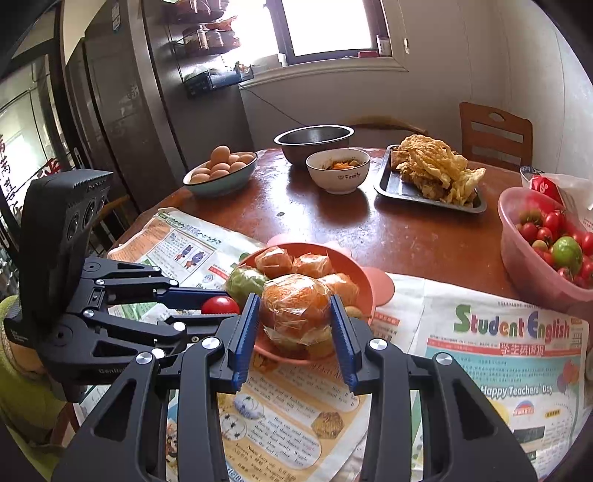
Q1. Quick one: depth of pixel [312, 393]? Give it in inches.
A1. Depth: 6.3 inches.

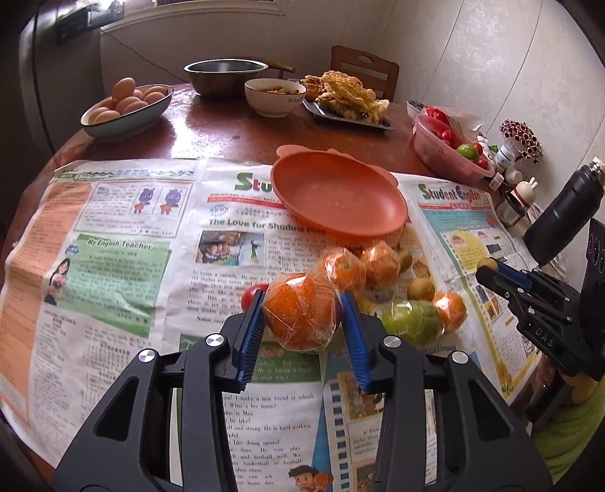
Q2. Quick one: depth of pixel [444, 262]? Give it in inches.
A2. Depth: 9.8 inches.

